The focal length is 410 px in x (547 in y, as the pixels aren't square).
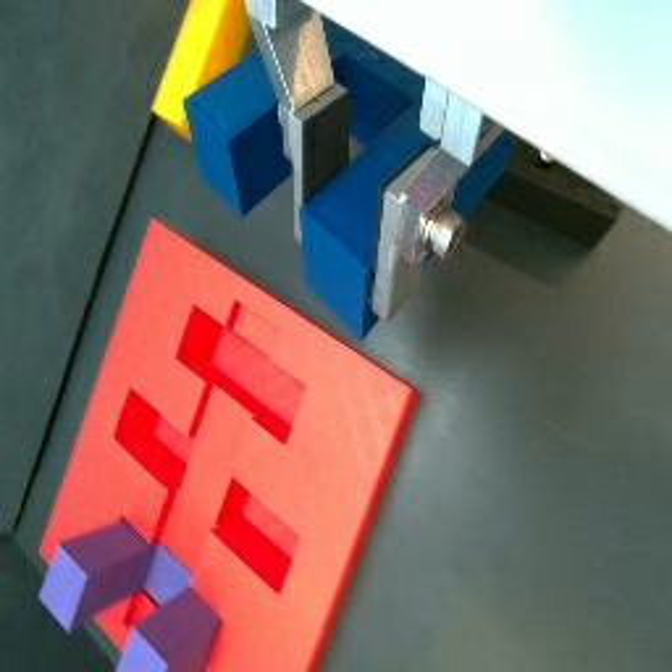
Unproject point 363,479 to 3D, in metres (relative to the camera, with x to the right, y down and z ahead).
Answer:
(0.022, 0.067, 0.261)

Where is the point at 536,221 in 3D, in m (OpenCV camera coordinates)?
(0.148, -0.062, 0.289)

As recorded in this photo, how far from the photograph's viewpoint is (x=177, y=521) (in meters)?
0.31

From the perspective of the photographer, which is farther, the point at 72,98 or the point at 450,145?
the point at 72,98

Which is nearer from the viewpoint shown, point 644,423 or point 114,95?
point 644,423

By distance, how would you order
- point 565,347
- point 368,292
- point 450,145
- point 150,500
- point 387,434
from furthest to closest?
point 150,500 > point 565,347 > point 387,434 > point 368,292 > point 450,145

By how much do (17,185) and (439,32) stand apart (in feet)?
1.39

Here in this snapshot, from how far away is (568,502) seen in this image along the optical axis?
27.0 cm

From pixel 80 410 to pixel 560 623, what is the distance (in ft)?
1.42

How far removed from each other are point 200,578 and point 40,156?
31.4 cm

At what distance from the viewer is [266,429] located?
28.9 cm

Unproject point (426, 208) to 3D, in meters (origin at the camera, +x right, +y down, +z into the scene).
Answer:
(0.026, -0.026, 0.111)

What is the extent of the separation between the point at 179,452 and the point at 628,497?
337 mm

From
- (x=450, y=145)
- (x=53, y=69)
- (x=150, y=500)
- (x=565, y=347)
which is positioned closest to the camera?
(x=450, y=145)

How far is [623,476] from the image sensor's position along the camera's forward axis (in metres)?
0.26

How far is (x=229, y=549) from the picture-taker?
0.29 meters

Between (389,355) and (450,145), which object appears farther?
(389,355)

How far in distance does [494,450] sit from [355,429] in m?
0.10

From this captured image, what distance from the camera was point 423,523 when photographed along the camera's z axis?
298mm

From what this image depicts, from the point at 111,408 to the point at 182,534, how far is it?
0.315ft

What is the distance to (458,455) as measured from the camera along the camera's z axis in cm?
29.4

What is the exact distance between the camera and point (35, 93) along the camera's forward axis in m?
0.36

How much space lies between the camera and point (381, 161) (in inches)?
6.27
